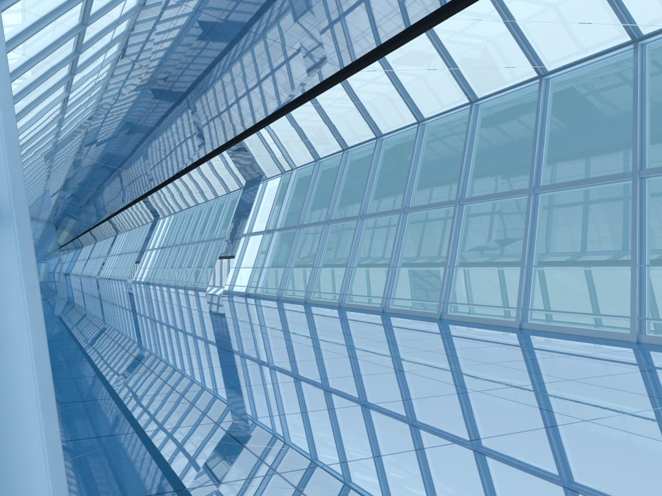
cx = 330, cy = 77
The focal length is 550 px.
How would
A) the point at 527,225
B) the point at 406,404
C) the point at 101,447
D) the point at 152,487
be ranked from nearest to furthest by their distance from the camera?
the point at 152,487, the point at 101,447, the point at 406,404, the point at 527,225

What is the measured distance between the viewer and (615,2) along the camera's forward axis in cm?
670

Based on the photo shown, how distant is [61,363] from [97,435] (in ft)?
8.94

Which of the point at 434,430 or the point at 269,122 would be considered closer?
the point at 434,430

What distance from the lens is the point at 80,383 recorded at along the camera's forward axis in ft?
14.2

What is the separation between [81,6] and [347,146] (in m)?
10.3

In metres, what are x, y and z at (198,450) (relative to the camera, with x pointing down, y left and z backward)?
(1.88, 0.67, -2.75)

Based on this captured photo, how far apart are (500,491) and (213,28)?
20.0ft

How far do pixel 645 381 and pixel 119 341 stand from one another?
5.85 meters

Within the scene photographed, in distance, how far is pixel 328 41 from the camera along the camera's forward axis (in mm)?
7105

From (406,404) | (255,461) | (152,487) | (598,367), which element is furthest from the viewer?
(598,367)

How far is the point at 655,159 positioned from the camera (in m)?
51.9

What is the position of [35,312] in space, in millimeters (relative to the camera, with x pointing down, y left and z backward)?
(362, 454, -841)

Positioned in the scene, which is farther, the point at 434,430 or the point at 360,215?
the point at 360,215

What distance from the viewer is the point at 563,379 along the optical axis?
4597 millimetres

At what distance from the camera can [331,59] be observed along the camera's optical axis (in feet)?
24.8

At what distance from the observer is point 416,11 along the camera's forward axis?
6117 mm

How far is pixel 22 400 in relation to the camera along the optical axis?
0.83 metres

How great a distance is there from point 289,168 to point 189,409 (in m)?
16.7

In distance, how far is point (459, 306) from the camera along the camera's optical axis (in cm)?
4127

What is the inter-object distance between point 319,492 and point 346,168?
132ft

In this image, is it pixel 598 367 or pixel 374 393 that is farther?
pixel 598 367

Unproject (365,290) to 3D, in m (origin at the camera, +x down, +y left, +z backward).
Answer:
(14.48, -2.35, -37.21)
